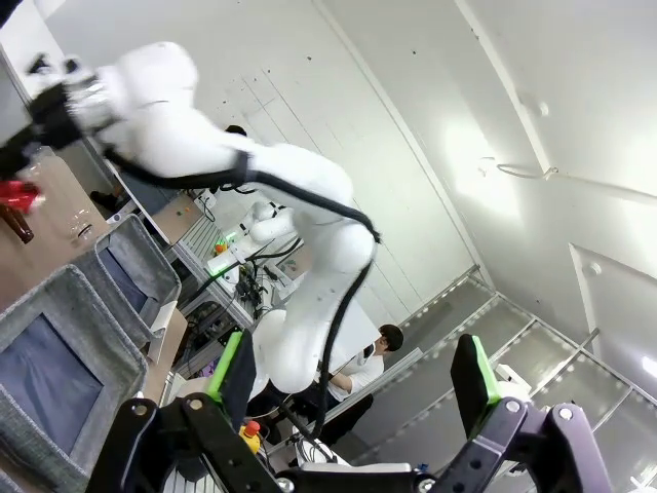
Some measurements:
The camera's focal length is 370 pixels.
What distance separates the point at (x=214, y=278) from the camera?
1061 mm

